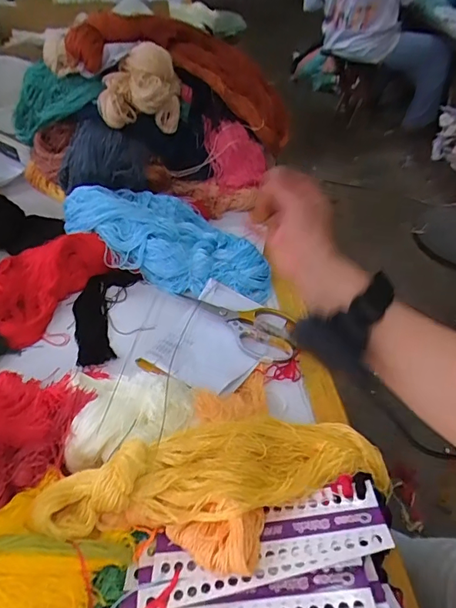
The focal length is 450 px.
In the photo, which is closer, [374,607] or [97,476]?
[374,607]

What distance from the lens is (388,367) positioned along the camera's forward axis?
37.3cm

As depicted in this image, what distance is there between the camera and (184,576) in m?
0.45

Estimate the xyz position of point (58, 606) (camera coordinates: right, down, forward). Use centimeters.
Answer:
(-15.7, 28.0, 42.1)

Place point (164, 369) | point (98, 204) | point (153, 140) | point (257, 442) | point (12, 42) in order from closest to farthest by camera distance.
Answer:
point (257, 442)
point (164, 369)
point (98, 204)
point (153, 140)
point (12, 42)

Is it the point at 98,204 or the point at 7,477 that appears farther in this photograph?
the point at 98,204

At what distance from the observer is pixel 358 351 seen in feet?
1.22

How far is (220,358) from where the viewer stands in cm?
67.0

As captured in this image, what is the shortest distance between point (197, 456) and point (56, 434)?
0.17 metres

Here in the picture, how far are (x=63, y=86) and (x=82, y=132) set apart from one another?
0.360ft

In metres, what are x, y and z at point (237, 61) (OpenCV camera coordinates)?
(0.019, -0.509, 0.954)

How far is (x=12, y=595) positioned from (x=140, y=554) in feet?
0.43

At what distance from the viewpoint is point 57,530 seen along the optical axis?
0.45m

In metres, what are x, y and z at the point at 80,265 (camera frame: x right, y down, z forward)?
(-0.251, -0.065, 0.772)

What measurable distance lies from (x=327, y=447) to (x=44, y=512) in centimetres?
32.6

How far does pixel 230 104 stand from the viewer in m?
0.97

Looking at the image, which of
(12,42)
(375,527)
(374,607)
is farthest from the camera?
(12,42)

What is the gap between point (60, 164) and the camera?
2.983ft

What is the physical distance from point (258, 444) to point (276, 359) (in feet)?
0.56

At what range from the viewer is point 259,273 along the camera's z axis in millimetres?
782

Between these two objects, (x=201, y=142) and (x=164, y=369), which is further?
(x=201, y=142)

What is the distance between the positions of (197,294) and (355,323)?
429mm

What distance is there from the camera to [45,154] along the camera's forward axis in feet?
3.00
